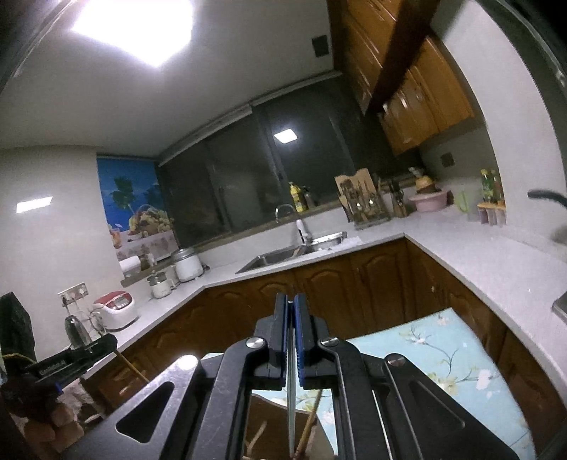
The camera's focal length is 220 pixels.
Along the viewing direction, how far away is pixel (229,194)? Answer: ~2.09m
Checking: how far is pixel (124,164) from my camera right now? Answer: ~1.67m
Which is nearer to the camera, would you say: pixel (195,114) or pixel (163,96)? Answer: pixel (163,96)
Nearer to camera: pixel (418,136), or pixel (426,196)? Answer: pixel (418,136)
